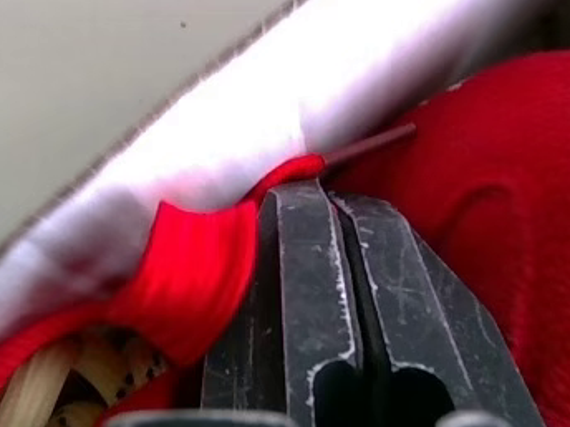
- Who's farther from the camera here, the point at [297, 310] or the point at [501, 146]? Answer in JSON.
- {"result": "point at [501, 146]"}
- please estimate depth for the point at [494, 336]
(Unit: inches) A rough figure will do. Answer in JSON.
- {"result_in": 3}
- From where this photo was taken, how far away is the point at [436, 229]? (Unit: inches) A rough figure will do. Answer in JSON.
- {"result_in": 4}
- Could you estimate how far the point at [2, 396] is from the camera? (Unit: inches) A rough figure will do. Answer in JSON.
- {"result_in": 3}
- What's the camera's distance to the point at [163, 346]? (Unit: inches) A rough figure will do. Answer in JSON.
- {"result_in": 3}
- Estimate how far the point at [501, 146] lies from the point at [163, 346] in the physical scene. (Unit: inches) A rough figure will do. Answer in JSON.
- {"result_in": 2}
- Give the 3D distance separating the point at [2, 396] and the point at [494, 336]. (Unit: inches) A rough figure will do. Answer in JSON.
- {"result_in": 2}
